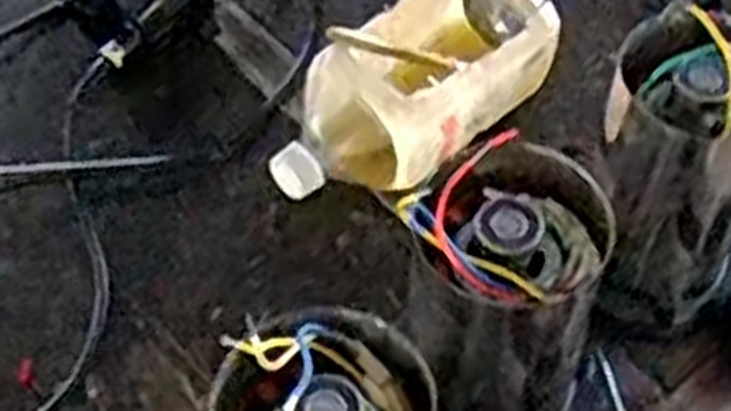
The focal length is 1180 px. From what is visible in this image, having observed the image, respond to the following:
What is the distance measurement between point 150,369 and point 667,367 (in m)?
0.30

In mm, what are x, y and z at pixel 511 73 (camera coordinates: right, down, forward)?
(91, -83, 737)

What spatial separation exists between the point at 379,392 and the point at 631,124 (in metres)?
0.19

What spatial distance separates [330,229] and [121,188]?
0.437ft

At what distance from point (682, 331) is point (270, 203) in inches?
10.34

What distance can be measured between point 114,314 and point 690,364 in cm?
33.8

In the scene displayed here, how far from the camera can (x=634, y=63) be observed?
1.952 ft

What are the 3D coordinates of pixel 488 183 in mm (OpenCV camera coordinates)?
(60, -11, 578)

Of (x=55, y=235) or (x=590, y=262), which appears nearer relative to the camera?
(x=590, y=262)

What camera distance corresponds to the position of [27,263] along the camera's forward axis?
0.72 metres

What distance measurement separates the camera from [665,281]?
670 mm

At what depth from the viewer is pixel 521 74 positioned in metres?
0.74

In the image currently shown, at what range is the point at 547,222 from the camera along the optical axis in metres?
0.56

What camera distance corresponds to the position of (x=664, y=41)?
586mm

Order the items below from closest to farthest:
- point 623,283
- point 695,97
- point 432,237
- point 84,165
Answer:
point 432,237, point 695,97, point 623,283, point 84,165

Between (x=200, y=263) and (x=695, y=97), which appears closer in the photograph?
(x=695, y=97)

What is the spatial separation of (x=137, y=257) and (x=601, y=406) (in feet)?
0.95

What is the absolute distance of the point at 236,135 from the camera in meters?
0.77

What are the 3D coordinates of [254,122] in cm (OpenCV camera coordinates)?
(-7.2, -5.4, 77.7)

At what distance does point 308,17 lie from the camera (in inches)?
32.03

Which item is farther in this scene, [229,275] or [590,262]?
[229,275]

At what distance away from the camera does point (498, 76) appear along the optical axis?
728 millimetres

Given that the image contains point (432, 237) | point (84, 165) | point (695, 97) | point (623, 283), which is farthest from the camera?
point (84, 165)
